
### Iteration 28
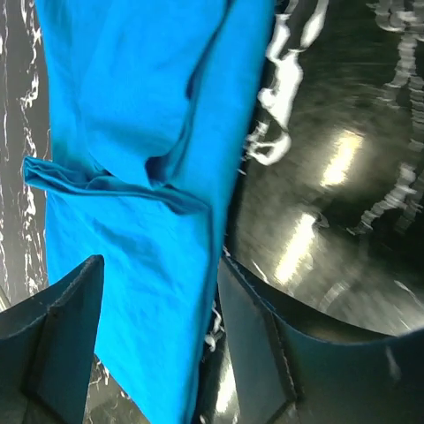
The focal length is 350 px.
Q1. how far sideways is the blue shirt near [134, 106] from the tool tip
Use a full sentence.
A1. Taken left-right from the claw, the blue shirt near [134, 106] is located 1.7 cm left.


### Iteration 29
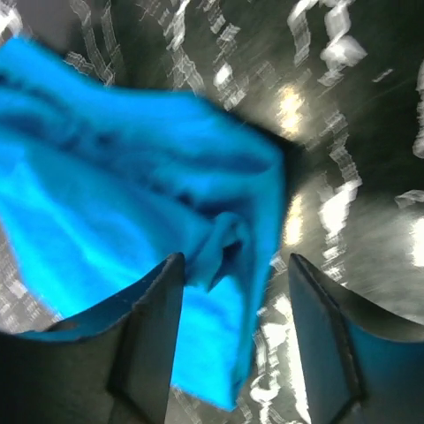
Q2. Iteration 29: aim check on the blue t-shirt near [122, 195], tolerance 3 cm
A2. no

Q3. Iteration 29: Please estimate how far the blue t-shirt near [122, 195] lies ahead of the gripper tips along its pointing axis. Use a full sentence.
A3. Along the gripper's pointing direction, the blue t-shirt near [122, 195] lies ahead of the fingertips by 4.0 cm.

